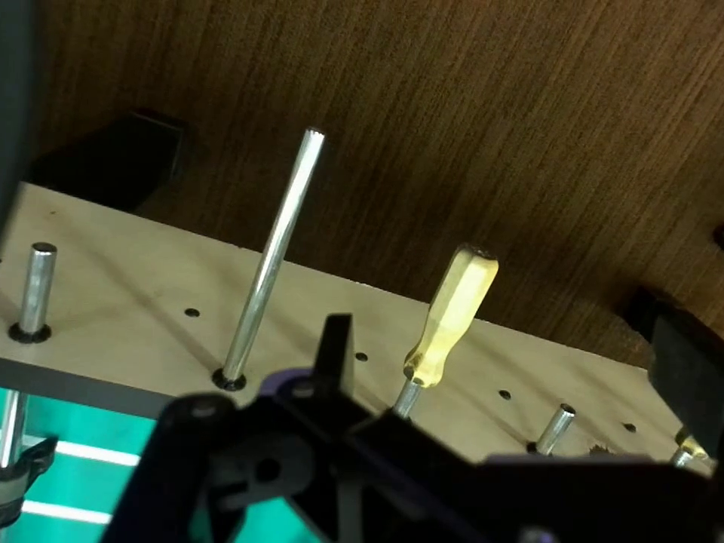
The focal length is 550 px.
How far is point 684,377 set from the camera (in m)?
0.137

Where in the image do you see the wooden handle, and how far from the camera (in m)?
(452, 317), 0.424 m

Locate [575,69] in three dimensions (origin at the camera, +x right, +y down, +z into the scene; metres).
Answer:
(0.463, -0.437, 1.174)

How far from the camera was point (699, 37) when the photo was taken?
1160 millimetres

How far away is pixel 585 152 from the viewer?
125.9 cm

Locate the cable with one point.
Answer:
(8, 127)

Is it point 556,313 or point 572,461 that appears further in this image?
point 556,313

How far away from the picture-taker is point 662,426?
676 millimetres

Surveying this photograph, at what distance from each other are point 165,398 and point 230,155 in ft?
2.837

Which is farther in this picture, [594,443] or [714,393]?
[594,443]

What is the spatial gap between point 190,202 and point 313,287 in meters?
0.694

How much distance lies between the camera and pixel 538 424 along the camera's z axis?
569mm

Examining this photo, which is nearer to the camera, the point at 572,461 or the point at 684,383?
the point at 572,461

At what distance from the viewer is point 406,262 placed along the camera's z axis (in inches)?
52.98

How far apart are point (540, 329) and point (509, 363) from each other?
863 mm

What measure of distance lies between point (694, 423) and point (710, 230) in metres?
1.498

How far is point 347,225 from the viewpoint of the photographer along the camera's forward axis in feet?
4.240

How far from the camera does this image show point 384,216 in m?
1.289

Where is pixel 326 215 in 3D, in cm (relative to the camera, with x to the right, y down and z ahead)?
(-7.9, -12.9, 127.7)

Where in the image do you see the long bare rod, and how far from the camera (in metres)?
(272,260), 0.410 metres
